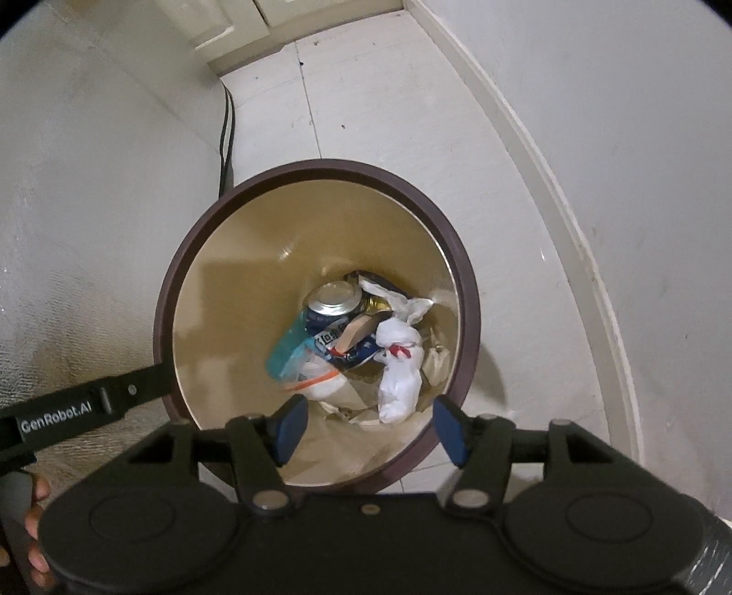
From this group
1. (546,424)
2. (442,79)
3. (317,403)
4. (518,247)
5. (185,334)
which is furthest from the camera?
(442,79)

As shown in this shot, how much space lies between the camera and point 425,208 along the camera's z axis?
0.711 feet

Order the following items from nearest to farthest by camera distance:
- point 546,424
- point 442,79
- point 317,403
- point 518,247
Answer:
1. point 317,403
2. point 546,424
3. point 518,247
4. point 442,79

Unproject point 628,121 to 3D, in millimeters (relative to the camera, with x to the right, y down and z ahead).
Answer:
(239, -183, 211)

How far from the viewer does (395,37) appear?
23.99 inches

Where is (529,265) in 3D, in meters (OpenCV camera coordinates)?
(0.228, -0.076, 0.460)

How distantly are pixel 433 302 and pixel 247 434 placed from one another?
301 millimetres

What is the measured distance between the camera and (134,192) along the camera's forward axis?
0.340m

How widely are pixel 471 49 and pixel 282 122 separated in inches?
15.90

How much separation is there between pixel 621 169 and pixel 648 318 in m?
0.163

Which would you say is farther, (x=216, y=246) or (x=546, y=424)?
(x=546, y=424)

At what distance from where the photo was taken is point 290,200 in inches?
10.77

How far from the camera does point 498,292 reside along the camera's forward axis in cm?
46.1

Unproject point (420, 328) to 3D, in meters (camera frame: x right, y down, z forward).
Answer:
(0.055, 0.014, 0.401)

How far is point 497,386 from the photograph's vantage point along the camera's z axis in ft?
1.428

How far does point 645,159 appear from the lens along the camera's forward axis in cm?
21.3

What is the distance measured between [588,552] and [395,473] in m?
0.166

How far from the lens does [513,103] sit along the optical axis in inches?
16.68

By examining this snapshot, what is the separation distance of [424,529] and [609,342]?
432mm

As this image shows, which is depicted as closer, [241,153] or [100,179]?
[100,179]

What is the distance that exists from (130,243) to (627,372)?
63.6 centimetres

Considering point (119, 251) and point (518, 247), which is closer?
point (119, 251)

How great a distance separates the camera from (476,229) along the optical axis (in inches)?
19.12
